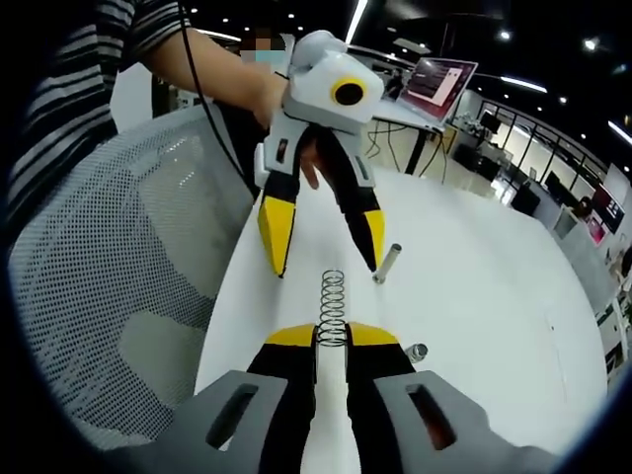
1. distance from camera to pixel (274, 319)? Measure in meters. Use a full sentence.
The camera sees pixel (274, 319) at a depth of 0.191 metres.
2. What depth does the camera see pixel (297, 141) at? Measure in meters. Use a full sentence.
From where the picture was taken, pixel (297, 141) is about 0.153 metres away.
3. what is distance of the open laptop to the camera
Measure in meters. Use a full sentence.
The distance between the lens and the open laptop is 0.446 metres.
